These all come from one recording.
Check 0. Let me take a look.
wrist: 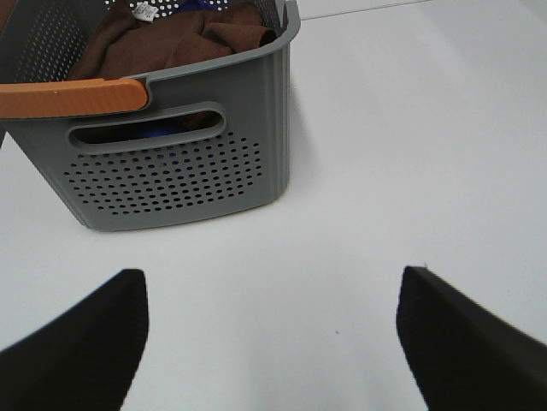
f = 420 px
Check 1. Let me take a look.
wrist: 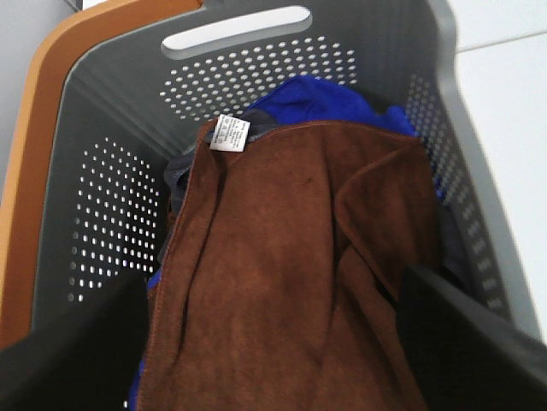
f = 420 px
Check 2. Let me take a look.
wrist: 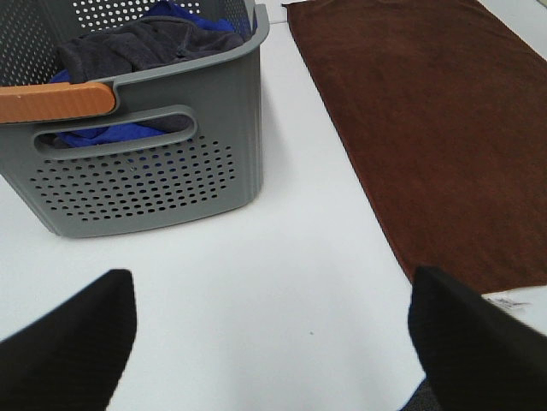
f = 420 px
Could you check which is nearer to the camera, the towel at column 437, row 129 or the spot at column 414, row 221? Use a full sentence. Weighing the towel at column 437, row 129 against the spot at column 414, row 221 for camera distance, the nearer is the spot at column 414, row 221.
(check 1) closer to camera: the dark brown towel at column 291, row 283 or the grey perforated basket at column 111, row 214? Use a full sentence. The nearer to the camera, of the dark brown towel at column 291, row 283 and the grey perforated basket at column 111, row 214, is the dark brown towel.
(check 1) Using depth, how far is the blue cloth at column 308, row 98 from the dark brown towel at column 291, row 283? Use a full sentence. A straight line from the blue cloth at column 308, row 98 to the dark brown towel at column 291, row 283 would be 0.174 meters long.
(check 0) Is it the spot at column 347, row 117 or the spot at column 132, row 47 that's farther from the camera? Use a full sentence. Comparing how far the spot at column 347, row 117 and the spot at column 132, row 47 are from the camera, the farther is the spot at column 347, row 117.
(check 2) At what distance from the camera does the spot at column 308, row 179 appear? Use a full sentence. From the look of it, the spot at column 308, row 179 is 0.480 meters from the camera.
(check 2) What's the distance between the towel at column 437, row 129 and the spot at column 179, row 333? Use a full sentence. The towel at column 437, row 129 and the spot at column 179, row 333 are 0.382 meters apart.
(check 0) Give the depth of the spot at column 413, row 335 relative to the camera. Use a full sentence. In camera coordinates, the spot at column 413, row 335 has a depth of 0.110 meters.
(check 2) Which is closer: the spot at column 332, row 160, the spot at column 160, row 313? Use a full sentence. For the spot at column 332, row 160 versus the spot at column 160, row 313, closer to the camera is the spot at column 160, row 313.
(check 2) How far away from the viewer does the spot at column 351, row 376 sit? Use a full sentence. The range from the camera to the spot at column 351, row 376 is 0.342 meters.
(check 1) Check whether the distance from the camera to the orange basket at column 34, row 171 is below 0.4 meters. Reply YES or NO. YES.
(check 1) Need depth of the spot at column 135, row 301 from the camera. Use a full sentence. In camera coordinates, the spot at column 135, row 301 has a depth of 0.109 meters.
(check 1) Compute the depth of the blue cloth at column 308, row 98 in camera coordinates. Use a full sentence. The range from the camera to the blue cloth at column 308, row 98 is 0.372 meters.
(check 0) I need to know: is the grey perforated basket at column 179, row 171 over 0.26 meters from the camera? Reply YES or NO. YES.
